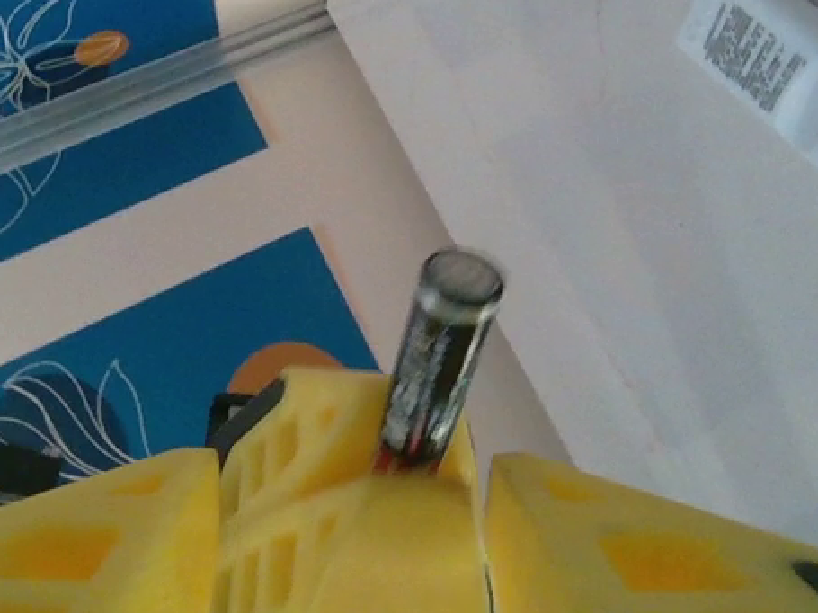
* **TCP correction for the battery @ [459, 293] (cm; positive means left and down):** (-1.2, -2.9)
* **the battery @ [459, 293] distance from lens (cm):** 8.1
